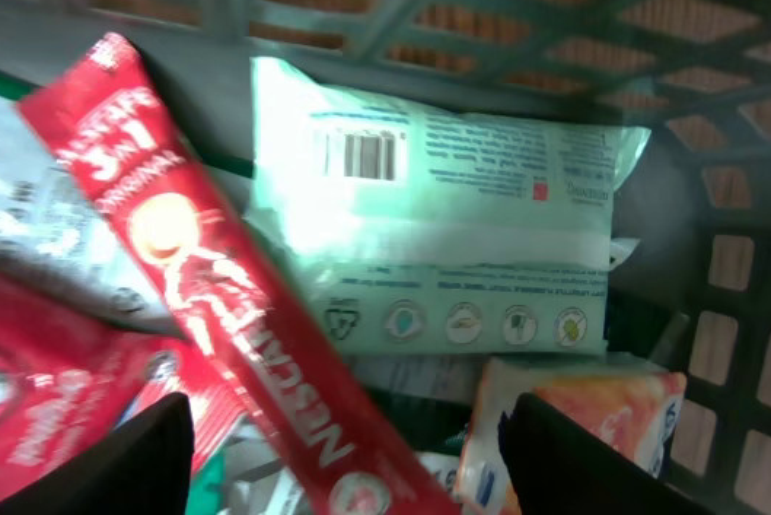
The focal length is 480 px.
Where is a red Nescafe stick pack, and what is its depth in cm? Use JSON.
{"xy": [98, 118], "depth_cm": 11.8}
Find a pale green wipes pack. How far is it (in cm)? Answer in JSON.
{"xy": [432, 210], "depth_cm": 13.2}
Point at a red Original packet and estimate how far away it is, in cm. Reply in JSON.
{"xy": [10, 378], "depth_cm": 10.5}
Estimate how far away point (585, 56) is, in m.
0.114
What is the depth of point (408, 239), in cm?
13.1
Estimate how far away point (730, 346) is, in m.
0.166
